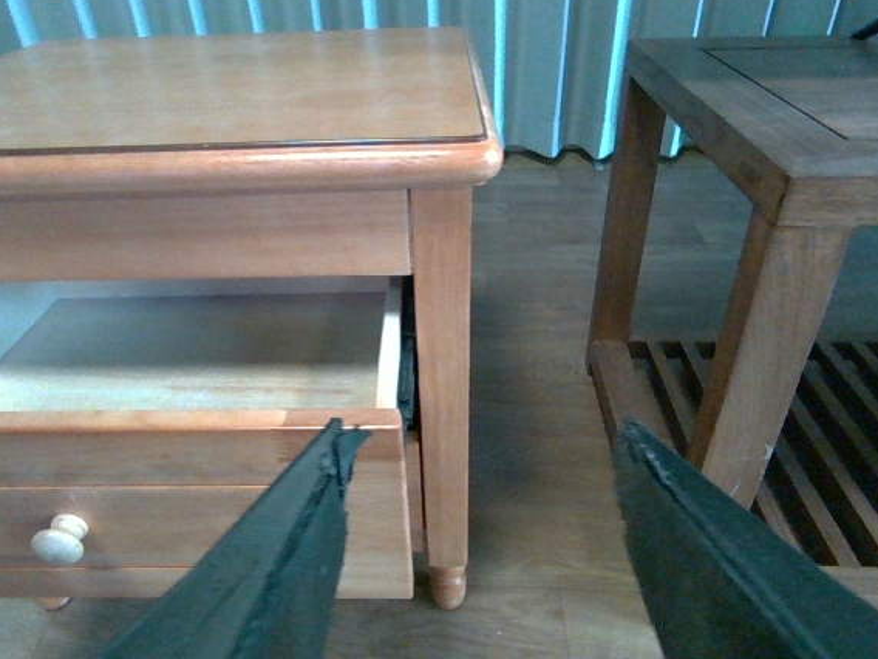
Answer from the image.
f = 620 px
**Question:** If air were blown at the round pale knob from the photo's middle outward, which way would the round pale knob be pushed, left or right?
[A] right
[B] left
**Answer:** B

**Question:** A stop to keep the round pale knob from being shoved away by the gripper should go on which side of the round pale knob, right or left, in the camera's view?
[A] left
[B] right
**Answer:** A

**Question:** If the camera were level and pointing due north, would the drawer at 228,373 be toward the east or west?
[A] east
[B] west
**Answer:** B

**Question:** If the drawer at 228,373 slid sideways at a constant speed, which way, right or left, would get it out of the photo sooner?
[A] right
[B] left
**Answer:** B

